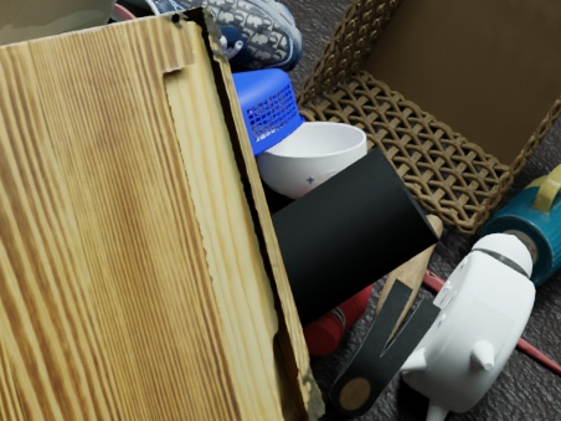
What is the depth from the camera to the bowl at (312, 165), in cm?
107.5
